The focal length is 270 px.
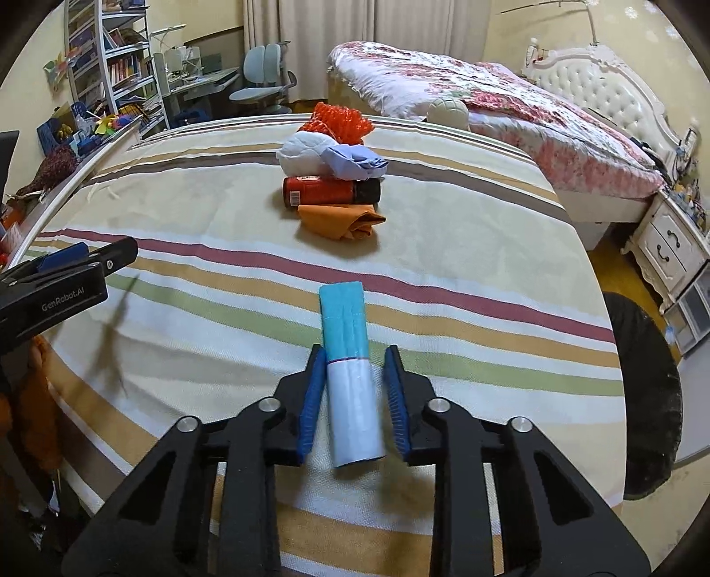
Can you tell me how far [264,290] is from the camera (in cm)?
15.0

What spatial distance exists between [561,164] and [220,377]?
978 mm

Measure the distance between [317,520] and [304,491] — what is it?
0.58 inches

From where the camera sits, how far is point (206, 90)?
1.37 metres

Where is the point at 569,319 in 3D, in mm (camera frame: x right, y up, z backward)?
(143, -22, -142)

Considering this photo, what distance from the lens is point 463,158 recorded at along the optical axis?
0.884ft

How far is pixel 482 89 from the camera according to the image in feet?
2.01

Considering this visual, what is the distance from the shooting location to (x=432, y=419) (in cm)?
7.3

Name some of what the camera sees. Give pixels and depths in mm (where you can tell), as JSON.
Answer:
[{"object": "grey-blue desk chair", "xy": [262, 76], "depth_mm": 1737}, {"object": "white crumpled wad", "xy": [302, 153], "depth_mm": 181}, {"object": "dark round bin", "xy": [644, 400]}, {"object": "striped bedspread", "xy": [466, 266], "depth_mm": 165}]

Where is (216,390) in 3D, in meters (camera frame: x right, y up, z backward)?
(-0.067, -0.050, -0.113)

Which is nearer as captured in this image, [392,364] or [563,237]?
[392,364]

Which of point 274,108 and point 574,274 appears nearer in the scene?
point 574,274

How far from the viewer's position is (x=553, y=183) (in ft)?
2.25

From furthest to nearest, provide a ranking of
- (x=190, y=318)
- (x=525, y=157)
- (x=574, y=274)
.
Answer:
(x=525, y=157) > (x=574, y=274) > (x=190, y=318)

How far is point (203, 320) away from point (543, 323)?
0.660 feet

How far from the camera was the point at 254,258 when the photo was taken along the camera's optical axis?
0.17 metres

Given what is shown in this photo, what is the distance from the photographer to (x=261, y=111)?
6.541 ft

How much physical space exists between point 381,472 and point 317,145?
0.676ft
